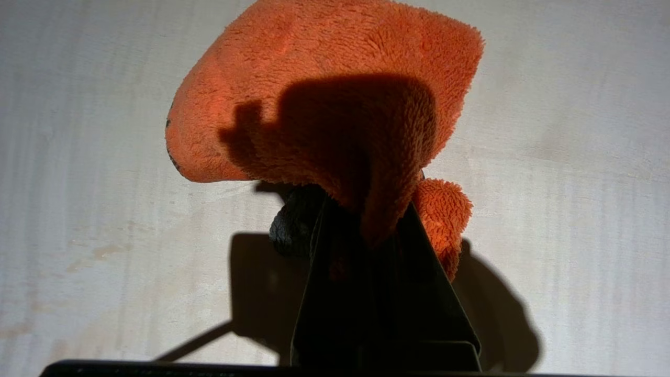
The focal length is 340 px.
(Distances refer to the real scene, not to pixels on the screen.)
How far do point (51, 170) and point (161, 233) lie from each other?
6.0cm

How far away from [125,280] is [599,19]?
10.40 inches

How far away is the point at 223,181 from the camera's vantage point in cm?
16.4

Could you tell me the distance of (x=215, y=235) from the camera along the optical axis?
16.4cm

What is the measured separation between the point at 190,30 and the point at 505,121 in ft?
0.521

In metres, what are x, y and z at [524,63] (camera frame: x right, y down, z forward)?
(0.093, -0.064, 0.167)

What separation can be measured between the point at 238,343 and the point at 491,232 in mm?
135

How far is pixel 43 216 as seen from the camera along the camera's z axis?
16.2 centimetres

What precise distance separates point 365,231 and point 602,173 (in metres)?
0.147

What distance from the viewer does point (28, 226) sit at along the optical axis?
16.2 cm

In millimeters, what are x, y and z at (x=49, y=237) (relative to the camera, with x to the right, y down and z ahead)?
(-137, 21, 162)

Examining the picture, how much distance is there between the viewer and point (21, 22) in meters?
0.161

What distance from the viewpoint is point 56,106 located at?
0.162 meters

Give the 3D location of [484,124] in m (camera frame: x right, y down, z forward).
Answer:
(0.073, -0.033, 0.167)

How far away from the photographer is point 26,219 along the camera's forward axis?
0.162m

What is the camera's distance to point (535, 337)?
0.555 ft

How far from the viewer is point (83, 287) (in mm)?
163

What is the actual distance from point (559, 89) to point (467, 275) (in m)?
0.103
